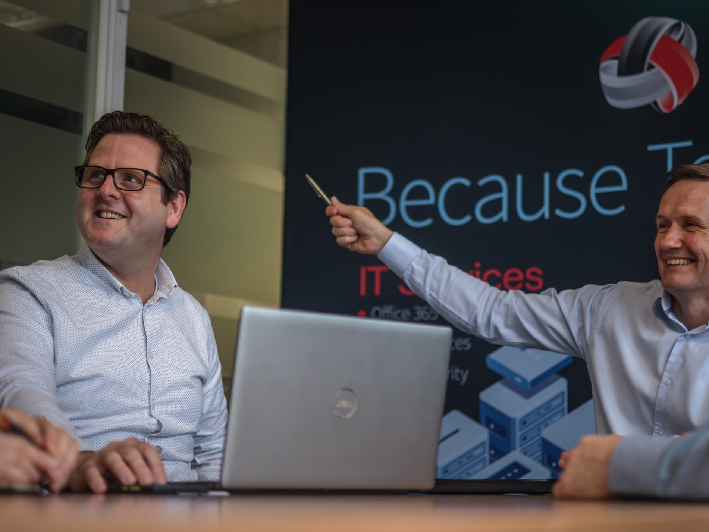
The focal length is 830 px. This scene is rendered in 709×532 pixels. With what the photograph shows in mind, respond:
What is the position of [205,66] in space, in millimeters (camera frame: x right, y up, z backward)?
(-704, 945, -3981)

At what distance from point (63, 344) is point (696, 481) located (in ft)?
5.13

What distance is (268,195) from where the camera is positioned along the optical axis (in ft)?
13.8

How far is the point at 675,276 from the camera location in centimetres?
236

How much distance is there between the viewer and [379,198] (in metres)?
3.74

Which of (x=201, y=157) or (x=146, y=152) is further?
(x=201, y=157)

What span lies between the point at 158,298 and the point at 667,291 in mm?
1489

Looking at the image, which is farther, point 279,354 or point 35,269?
point 35,269

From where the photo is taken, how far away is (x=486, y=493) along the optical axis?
1.41 meters

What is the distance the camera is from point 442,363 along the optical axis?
1.39 metres

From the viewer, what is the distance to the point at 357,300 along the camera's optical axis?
3.75 m

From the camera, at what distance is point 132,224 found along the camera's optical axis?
2287mm

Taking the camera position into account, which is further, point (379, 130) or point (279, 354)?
point (379, 130)

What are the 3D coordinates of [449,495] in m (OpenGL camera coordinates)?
(0.15, -0.36, -1.31)

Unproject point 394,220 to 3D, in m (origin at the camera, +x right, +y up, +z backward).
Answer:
(0.18, 0.20, -3.69)

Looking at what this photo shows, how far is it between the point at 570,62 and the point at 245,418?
2.70m

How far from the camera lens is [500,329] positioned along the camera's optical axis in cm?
268

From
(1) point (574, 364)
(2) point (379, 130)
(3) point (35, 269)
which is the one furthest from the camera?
(2) point (379, 130)

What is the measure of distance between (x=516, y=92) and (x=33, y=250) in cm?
208

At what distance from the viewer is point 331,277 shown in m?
3.82

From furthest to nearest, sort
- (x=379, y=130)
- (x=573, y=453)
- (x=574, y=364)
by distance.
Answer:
(x=379, y=130) > (x=574, y=364) > (x=573, y=453)

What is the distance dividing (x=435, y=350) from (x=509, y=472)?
2.14 m

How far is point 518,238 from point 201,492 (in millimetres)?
2418
